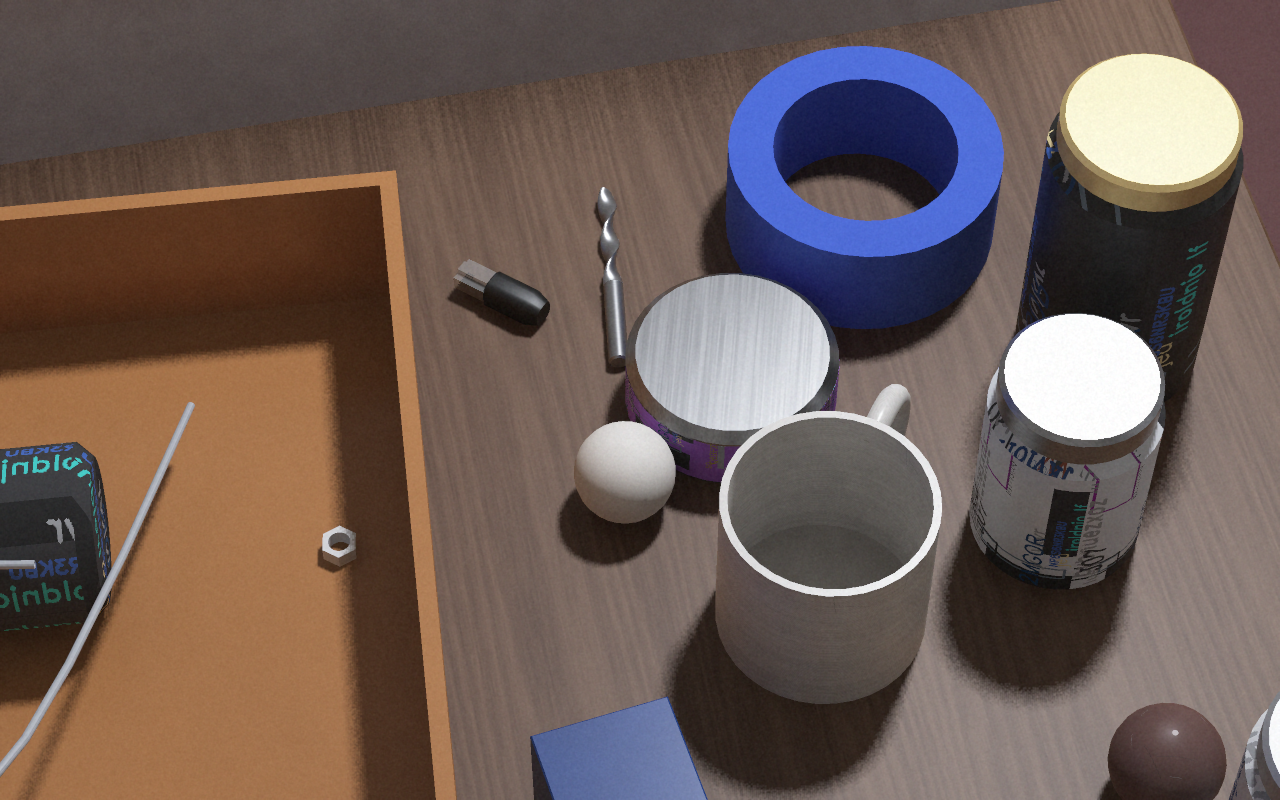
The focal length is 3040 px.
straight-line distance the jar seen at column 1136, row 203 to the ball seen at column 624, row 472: 0.219 meters
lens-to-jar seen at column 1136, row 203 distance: 1.116 meters
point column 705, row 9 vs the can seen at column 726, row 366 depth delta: 0.262 meters
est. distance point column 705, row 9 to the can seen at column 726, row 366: 0.315 meters
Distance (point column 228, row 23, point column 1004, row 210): 0.374 meters
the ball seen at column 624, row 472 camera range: 1.167 meters
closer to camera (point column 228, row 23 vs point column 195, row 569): Point column 195, row 569
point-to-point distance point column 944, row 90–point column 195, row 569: 0.367 meters
